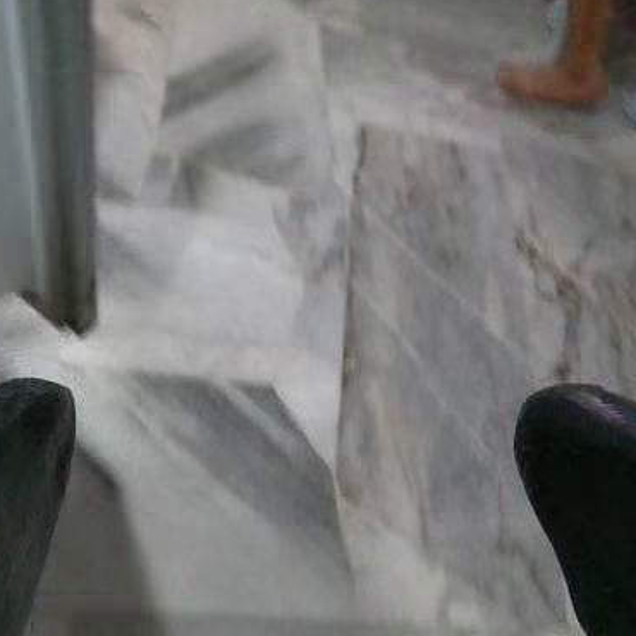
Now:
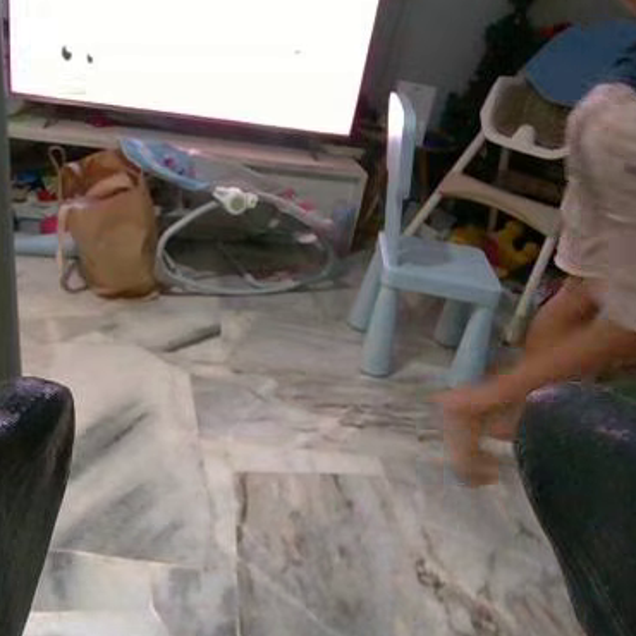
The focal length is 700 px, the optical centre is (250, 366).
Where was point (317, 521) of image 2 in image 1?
[429, 181]
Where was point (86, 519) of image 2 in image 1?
[216, 141]
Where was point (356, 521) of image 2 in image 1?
[467, 188]
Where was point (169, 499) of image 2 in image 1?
[293, 136]
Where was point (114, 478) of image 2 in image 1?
[242, 109]
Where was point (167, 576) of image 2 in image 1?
[287, 202]
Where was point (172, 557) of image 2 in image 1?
[293, 187]
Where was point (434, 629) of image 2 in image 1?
[521, 287]
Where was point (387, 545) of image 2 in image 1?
[492, 213]
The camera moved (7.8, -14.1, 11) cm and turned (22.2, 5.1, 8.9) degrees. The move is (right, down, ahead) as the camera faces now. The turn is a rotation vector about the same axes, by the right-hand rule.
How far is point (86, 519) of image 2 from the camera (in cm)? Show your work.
In image 1: (216, 141)
Lens distortion: small
Corrected for the turn = (216, 141) rotated by (-22.2, -5.1, -8.9) degrees = (143, 430)
Shift in y = 430 - 519 = -89 px
Pixels from centre = 430 - 366 = 64 px
Depth = (focal length * move down - pixels from centre * move ahead) / shift = (700 * (-14.1) - 64 * 11) / (-89) = (-9870 - 704) / (-89) = -10574 / (-89) = 118.8 cm
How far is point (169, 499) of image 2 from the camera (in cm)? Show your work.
In image 1: (293, 136)
Lens distortion: small
Corrected for the turn = (293, 136) rotated by (-22.2, -5.1, -8.9) degrees = (216, 415)
Shift in y = 415 - 499 = -84 px
Pixels from centre = 415 - 366 = 49 px
Depth = (focal length * move down - pixels from centre * move ahead) / shift = (700 * (-14.1) - 49 * 11) / (-84) = (-9870 - 539) / (-84) = -10409 / (-84) = 123.9 cm
